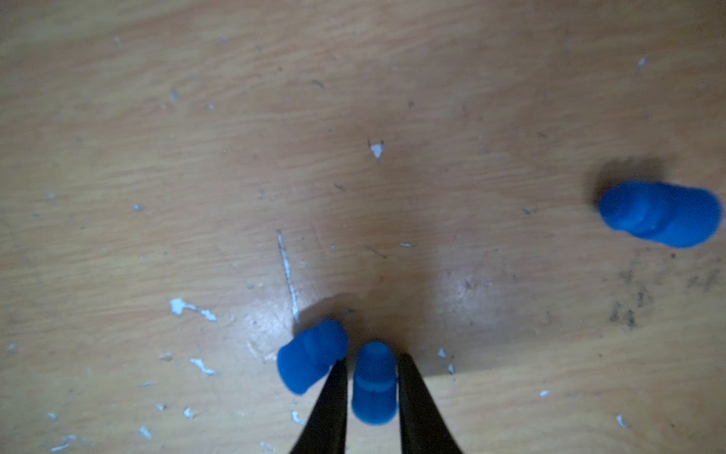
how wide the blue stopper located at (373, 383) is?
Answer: 0.6 inches
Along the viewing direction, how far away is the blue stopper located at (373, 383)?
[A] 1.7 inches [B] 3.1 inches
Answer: B
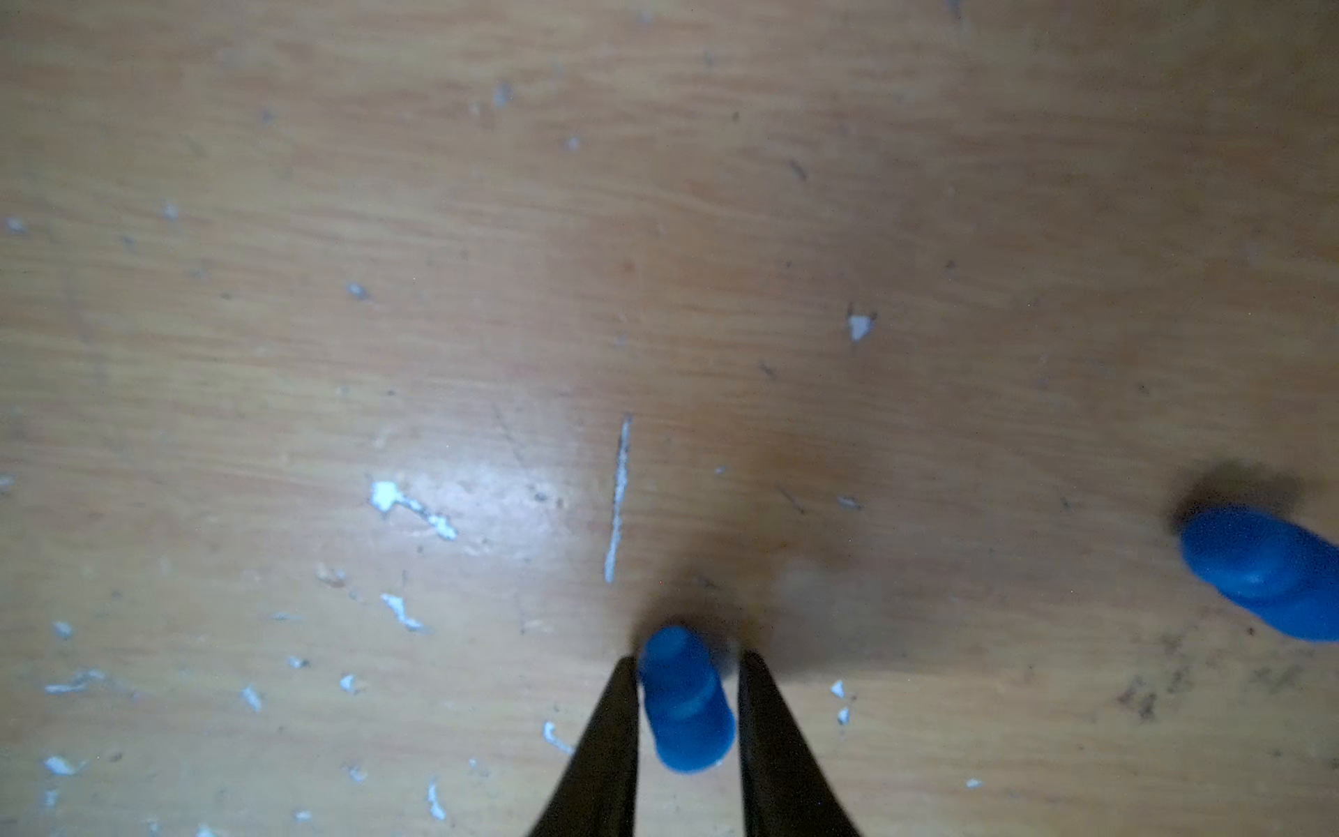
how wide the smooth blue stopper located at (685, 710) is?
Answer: 0.6 inches
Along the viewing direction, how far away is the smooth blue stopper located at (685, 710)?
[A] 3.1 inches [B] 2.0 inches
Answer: A
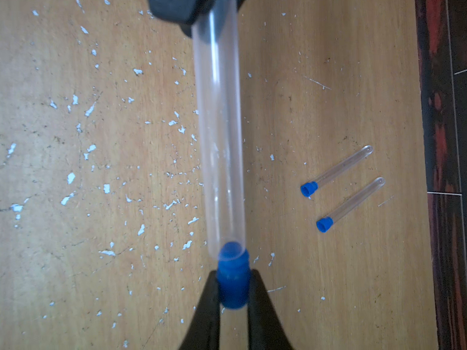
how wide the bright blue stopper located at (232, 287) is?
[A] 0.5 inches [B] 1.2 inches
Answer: A
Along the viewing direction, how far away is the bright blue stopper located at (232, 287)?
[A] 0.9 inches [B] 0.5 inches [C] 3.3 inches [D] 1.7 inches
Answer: C
